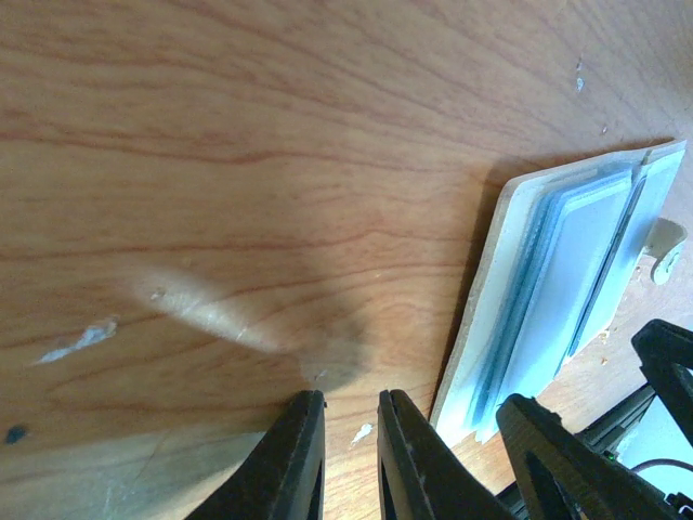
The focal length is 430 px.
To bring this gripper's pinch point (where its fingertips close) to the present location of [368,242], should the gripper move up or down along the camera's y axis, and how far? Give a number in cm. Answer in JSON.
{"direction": "up", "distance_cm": 3.9}

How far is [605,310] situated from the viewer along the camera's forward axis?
214mm

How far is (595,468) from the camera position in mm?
102

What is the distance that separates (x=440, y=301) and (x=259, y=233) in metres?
0.063

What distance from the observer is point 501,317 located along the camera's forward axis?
0.133 m

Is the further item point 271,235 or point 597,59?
point 597,59

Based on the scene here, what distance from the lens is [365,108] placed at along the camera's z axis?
2.85 inches

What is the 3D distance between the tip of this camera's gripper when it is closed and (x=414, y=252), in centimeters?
4.0

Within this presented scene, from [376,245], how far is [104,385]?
54mm

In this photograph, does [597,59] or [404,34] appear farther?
[597,59]

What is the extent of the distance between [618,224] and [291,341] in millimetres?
147

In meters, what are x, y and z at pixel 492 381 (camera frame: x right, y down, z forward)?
(0.052, 0.042, 0.148)

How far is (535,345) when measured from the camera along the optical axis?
0.155m

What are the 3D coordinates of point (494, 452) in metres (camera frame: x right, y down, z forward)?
(0.077, 0.098, 0.215)

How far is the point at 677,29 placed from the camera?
0.143m

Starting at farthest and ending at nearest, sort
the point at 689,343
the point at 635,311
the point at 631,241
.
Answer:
the point at 635,311
the point at 631,241
the point at 689,343

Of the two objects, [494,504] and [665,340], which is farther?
[665,340]

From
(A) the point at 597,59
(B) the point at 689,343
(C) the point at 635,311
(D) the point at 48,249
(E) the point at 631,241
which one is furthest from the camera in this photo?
(C) the point at 635,311

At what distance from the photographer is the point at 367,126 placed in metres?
0.074

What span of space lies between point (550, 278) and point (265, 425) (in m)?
0.100

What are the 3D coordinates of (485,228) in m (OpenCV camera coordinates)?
(0.039, -0.009, 0.115)

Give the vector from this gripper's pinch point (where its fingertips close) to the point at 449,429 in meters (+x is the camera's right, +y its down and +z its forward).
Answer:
(0.037, 0.025, 0.056)

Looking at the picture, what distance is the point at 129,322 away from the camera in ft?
0.199

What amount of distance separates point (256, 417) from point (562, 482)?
8.3cm

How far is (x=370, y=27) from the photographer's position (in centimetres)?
6.7

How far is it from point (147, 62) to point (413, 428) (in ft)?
0.220

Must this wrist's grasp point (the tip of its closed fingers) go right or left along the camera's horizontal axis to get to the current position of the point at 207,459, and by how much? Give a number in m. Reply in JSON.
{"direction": "left", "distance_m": 0.028}
